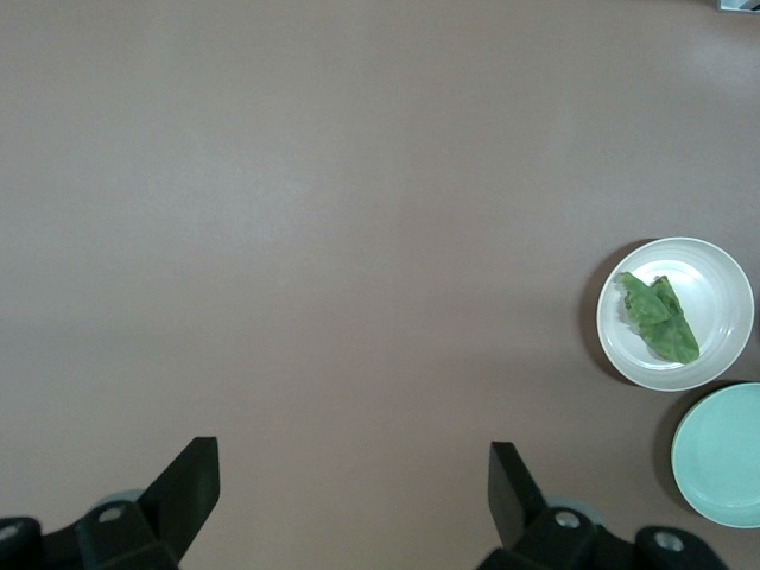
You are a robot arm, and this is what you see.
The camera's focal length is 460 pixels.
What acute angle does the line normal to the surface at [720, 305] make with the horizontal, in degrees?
69
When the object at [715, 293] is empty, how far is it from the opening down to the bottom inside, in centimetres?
1.8
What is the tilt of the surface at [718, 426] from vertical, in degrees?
89
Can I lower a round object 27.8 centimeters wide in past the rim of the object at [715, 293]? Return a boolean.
false
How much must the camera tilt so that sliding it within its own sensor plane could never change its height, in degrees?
5
